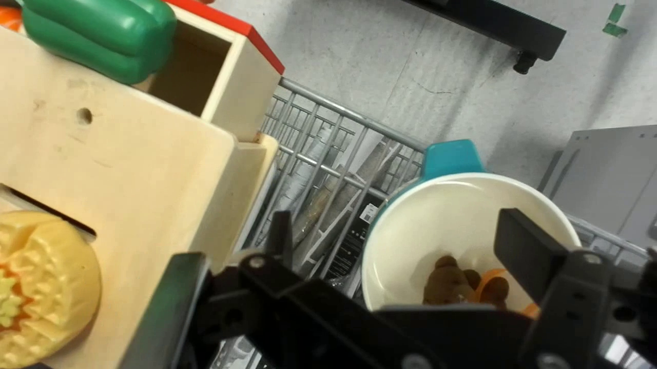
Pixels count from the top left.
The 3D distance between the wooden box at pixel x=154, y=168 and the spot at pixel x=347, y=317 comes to 0.133 m.
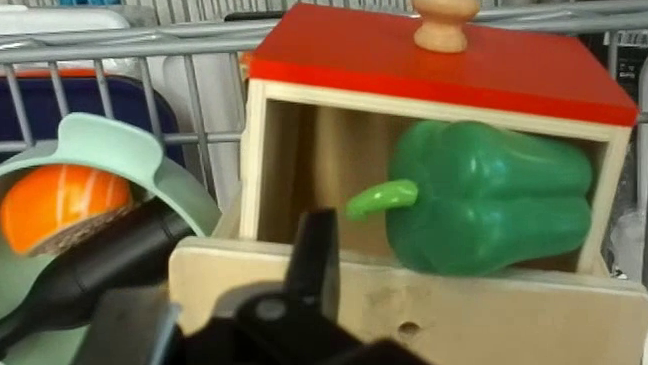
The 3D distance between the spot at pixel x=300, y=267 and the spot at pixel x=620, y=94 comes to 0.126 m.
